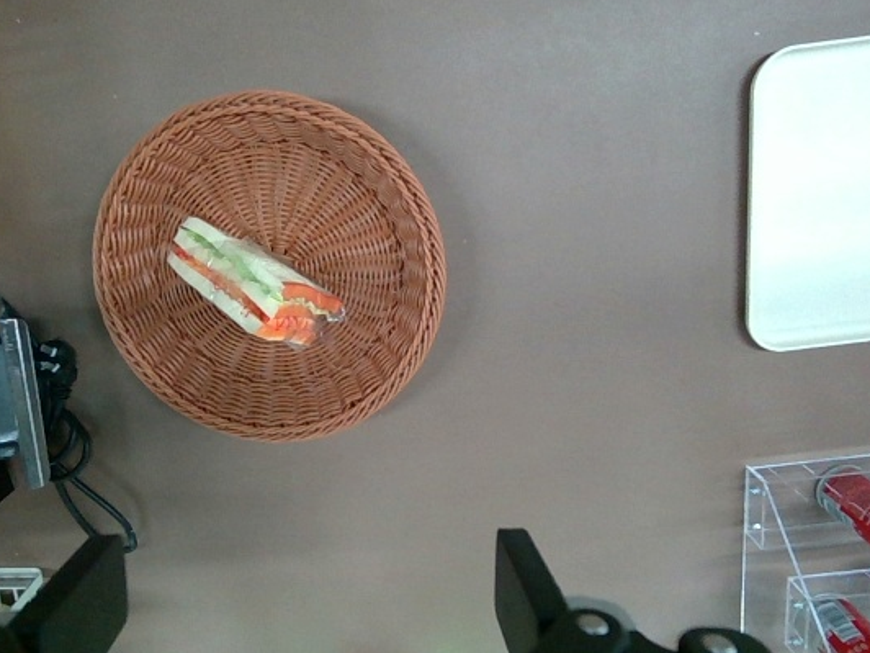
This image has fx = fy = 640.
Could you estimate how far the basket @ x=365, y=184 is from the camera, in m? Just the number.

0.540

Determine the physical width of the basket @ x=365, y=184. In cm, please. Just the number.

29.1

